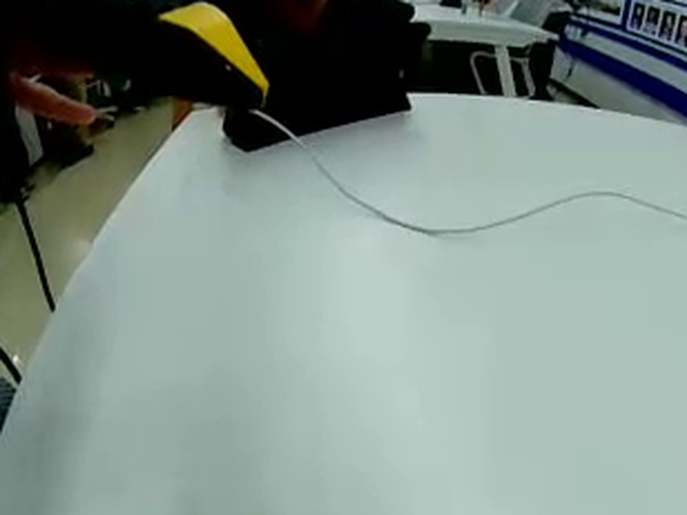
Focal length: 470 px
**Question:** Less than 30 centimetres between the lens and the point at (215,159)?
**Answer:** No.

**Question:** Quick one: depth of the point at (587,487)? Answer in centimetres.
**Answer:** 16.1 centimetres.

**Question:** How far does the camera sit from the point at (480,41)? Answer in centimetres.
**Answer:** 183.8 centimetres.

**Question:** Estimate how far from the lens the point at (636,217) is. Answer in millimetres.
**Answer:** 358 millimetres.

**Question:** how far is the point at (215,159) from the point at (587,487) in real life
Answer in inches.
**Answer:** 17.4 inches.

